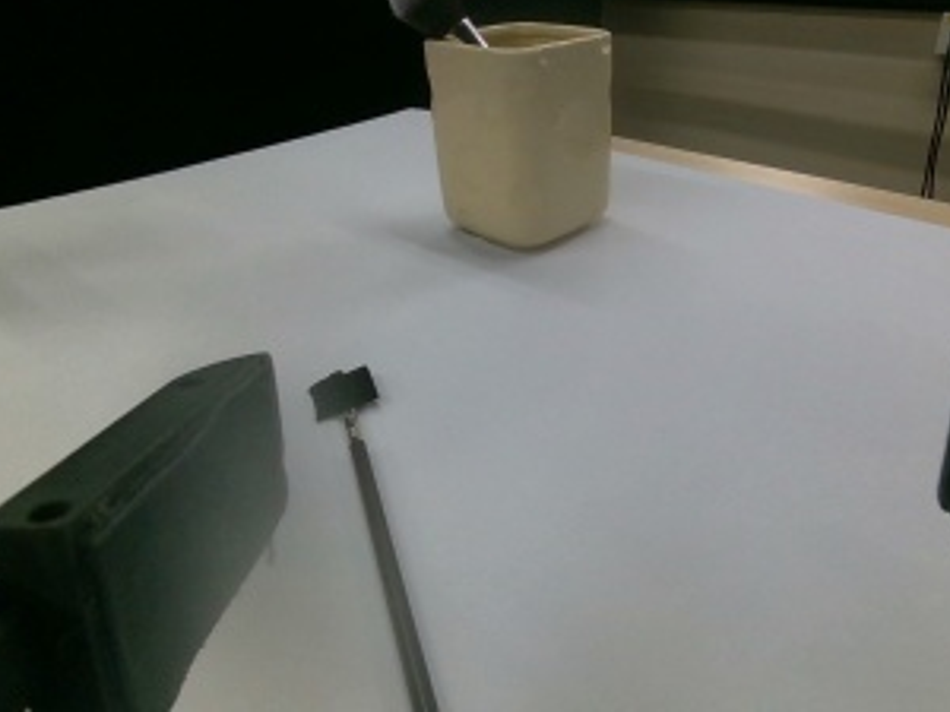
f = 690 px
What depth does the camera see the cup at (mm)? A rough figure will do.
336
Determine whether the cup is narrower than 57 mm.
Nope.
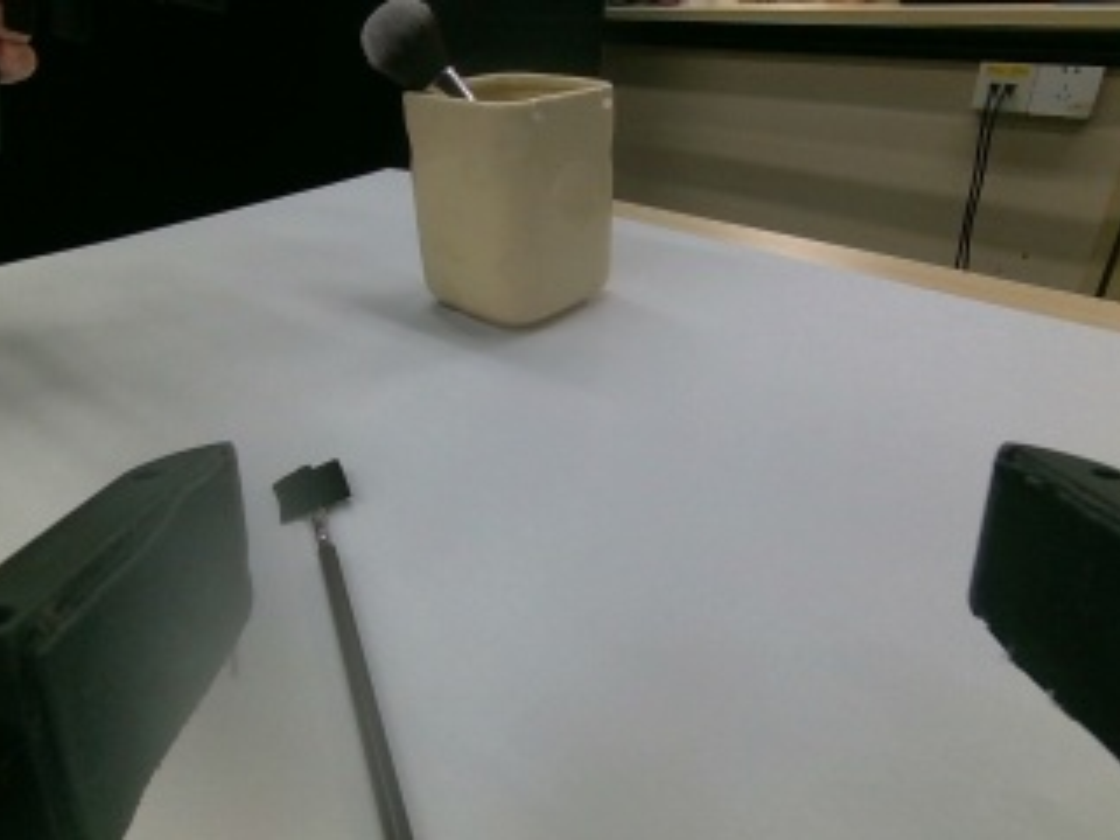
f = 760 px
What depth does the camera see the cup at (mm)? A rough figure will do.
331
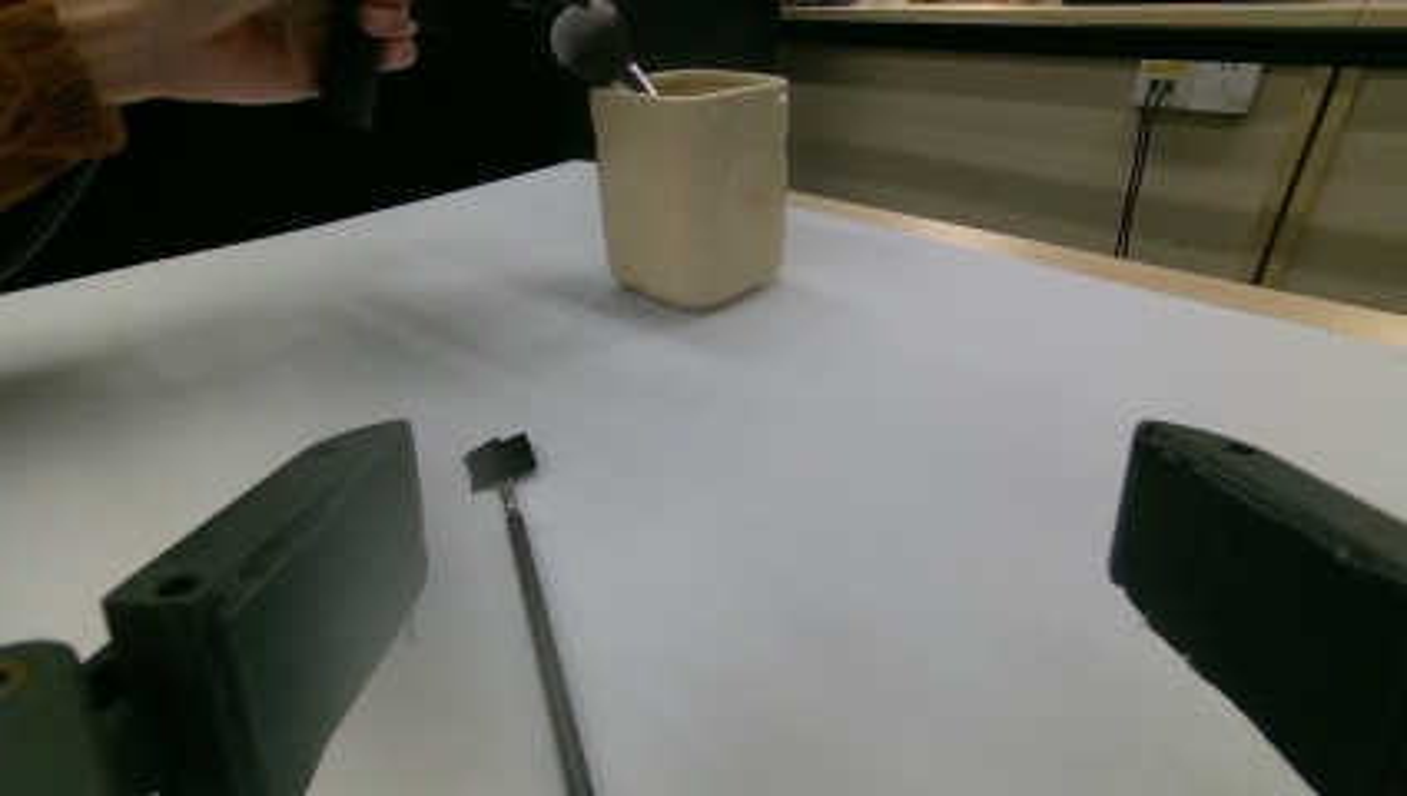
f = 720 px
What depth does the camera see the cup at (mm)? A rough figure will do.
331
